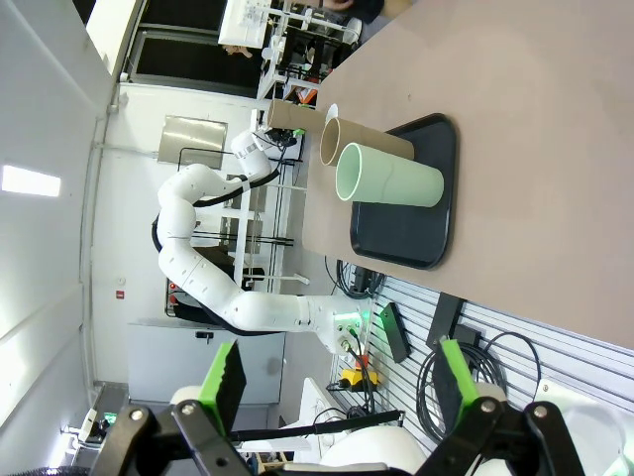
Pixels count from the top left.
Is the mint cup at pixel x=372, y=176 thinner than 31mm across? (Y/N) N
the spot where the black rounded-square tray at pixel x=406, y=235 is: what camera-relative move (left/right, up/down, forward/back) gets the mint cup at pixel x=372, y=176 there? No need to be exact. right by 86mm, then down by 77mm, then forward by 154mm
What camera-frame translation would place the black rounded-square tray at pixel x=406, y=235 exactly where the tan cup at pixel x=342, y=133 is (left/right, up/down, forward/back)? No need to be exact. left by 123mm, then up by 163mm, then back by 80mm
